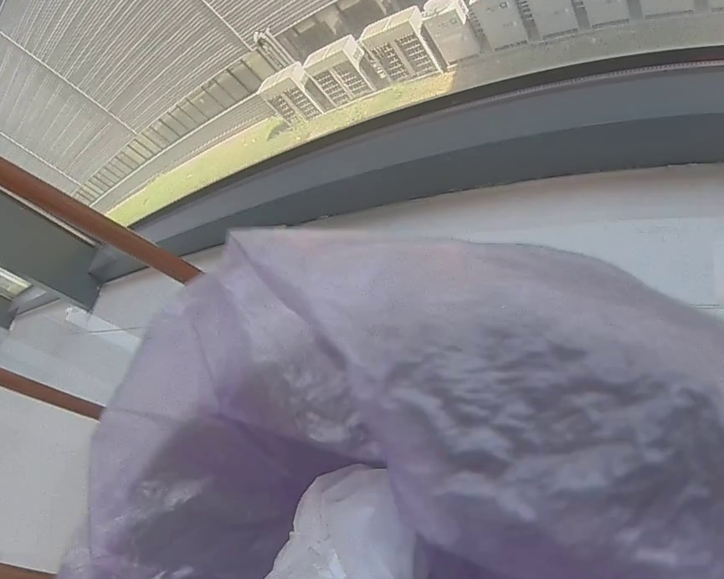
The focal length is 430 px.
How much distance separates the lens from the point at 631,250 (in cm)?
28.2

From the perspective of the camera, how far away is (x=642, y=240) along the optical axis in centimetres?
28.1

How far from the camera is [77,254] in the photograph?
958mm

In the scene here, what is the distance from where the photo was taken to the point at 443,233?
39.8 centimetres

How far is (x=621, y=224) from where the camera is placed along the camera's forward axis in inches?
11.71

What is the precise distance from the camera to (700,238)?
255 millimetres

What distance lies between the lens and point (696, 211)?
10.49 inches

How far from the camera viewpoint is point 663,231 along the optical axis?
0.900 feet

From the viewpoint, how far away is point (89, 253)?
97.5cm

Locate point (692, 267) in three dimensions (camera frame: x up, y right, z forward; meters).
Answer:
(0.024, 0.219, 0.249)
